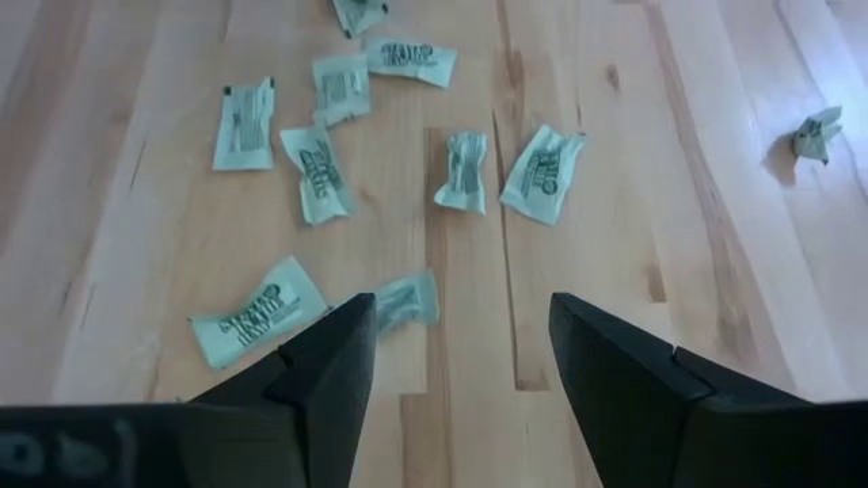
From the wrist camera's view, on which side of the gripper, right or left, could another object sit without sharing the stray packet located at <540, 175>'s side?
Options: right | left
left
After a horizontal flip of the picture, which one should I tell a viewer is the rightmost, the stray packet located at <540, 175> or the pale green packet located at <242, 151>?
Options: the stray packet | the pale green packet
the pale green packet
